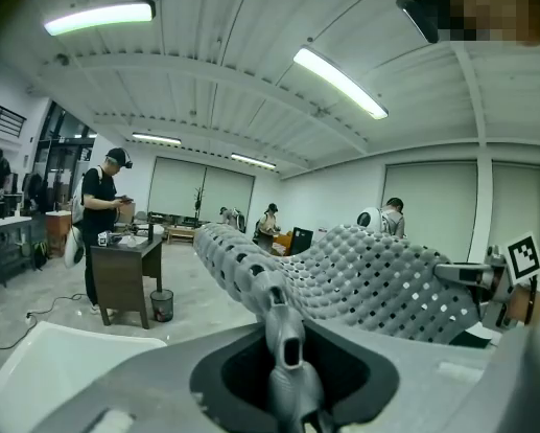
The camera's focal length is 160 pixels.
| the spot at [331, 103] distance from viewpoint | 6 ft |
| distance between the spot at [414, 198] and the spot at [291, 143] | 8 ft |
| the spot at [309, 200] observed depth | 13 ft |
